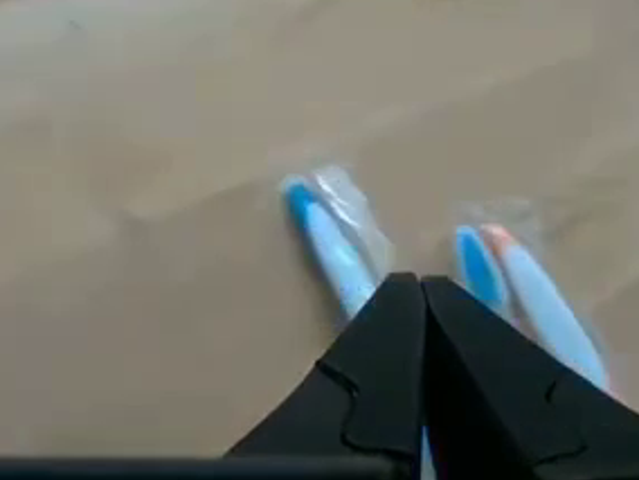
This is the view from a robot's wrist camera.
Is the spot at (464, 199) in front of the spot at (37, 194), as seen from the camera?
No
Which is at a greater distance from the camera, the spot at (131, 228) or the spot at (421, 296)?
The spot at (131, 228)
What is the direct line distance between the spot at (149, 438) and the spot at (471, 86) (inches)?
6.8 in
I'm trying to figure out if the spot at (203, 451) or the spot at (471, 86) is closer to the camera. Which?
The spot at (203, 451)
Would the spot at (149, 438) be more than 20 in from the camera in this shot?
No
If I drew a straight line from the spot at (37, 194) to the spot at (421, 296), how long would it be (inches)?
6.0 in
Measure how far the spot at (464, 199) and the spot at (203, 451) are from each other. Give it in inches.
4.8 in
